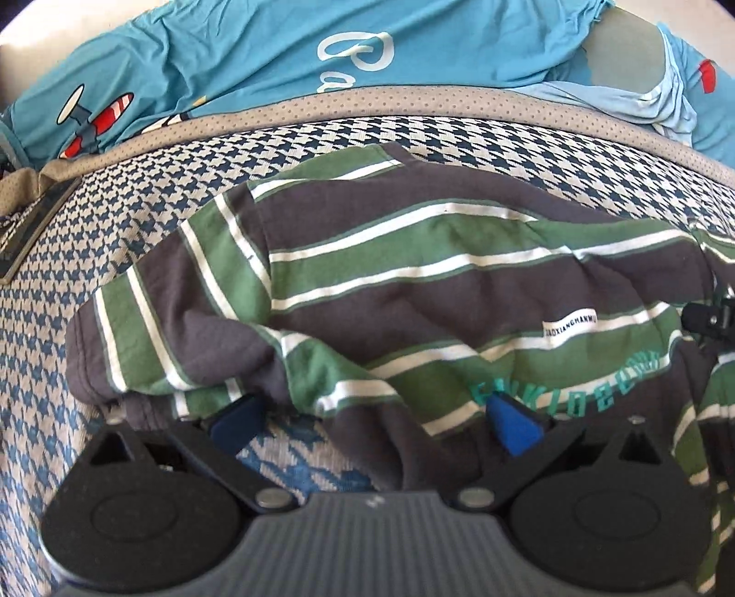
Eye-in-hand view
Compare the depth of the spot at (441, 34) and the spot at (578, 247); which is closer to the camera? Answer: spot at (578, 247)
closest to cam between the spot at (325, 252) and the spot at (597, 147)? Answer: spot at (325, 252)
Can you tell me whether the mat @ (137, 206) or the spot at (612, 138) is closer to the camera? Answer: mat @ (137, 206)
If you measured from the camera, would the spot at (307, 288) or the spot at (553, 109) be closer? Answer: spot at (307, 288)
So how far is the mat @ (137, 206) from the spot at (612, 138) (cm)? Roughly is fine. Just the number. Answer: 47
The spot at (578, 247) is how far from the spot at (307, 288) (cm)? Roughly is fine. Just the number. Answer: 16
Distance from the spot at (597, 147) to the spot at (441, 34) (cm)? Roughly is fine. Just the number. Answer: 19
